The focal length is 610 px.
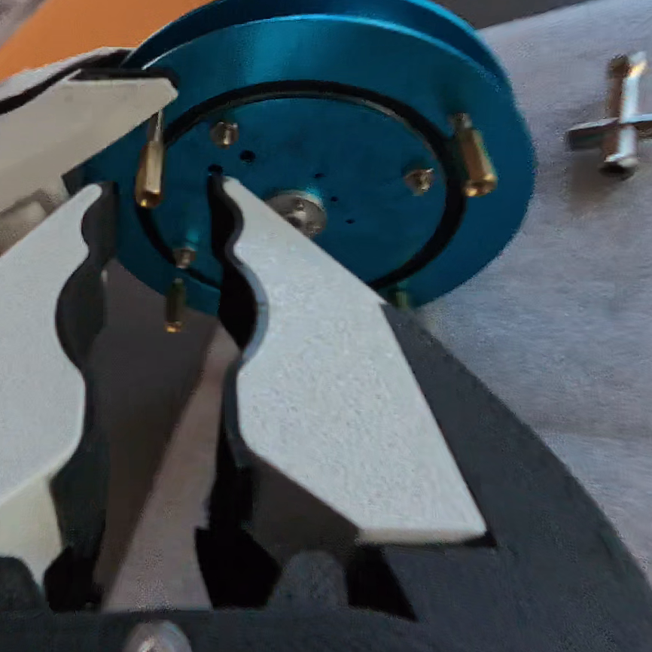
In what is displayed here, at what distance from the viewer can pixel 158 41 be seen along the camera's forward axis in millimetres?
134

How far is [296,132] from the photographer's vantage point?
0.147 metres

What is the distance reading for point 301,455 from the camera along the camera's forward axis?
0.076 meters

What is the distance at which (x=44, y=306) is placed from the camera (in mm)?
87

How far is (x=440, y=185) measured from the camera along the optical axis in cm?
16.3

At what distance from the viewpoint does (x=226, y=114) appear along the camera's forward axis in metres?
0.140

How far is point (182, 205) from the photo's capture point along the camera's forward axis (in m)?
0.165

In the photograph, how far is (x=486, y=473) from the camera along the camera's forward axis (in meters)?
0.080
